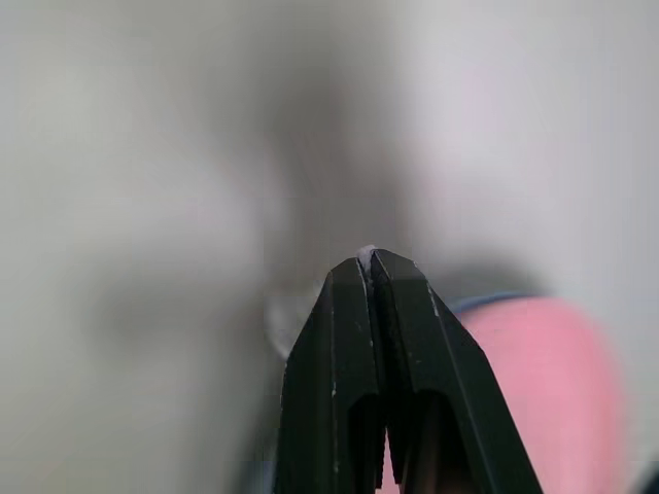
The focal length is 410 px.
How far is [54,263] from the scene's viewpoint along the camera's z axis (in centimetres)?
9.9

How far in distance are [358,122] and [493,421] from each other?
4.47 inches

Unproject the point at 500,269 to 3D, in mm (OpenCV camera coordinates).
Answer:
(87, 11, 199)

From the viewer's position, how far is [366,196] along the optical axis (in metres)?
0.151

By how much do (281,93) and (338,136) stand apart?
0.025 meters

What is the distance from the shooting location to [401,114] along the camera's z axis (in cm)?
15.7

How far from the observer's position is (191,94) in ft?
0.370

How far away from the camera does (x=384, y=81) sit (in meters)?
0.151

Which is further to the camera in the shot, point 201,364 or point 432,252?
point 432,252

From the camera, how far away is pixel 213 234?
0.121 m

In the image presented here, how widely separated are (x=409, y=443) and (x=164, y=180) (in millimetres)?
90

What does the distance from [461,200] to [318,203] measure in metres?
0.075

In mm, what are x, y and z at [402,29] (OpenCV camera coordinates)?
(29, -82, 152)

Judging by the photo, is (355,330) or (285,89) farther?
(285,89)

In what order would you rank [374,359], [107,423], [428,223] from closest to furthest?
[374,359] → [107,423] → [428,223]

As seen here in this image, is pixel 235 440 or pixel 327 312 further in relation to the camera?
pixel 235 440

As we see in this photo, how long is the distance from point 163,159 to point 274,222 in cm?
3.9

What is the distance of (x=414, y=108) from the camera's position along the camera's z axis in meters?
0.160

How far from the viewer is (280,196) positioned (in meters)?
0.132

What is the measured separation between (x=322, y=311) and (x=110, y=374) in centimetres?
7.2

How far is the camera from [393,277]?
7.6cm

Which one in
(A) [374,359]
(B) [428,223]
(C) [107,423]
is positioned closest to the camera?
(A) [374,359]

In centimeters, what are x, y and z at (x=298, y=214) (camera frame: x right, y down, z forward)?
(-0.9, -1.1, 13.6)
